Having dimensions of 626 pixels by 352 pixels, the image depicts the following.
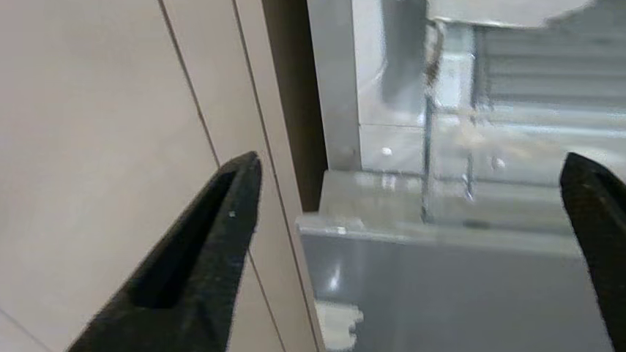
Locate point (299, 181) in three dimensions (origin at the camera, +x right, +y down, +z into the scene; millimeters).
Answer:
(-10, 4, 397)

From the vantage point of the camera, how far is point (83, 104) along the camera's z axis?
1.243 feet

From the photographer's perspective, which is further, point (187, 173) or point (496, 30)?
point (187, 173)

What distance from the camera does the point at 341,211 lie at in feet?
1.041

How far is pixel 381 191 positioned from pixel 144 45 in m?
0.185

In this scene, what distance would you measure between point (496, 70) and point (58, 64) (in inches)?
11.82

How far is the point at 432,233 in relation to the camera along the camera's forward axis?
29.4 cm

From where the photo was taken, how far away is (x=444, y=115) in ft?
0.994

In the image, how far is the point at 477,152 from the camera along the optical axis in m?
0.304

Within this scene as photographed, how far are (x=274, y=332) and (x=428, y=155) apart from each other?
1.214ft

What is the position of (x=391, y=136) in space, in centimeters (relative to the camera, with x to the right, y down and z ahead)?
(5.3, -2.7, 31.3)

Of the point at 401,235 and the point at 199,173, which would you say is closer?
the point at 401,235

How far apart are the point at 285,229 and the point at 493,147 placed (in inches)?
8.40

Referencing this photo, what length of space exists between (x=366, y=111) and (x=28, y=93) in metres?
0.258

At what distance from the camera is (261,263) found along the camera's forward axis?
489 mm

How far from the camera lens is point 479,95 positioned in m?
0.299

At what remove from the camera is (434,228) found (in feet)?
0.976

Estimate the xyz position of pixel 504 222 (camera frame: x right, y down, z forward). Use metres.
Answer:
(0.125, 0.030, 0.296)

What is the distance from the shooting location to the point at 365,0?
251 millimetres

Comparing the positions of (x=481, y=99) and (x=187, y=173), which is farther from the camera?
(x=187, y=173)

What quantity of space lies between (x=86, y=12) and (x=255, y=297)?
13.31 inches
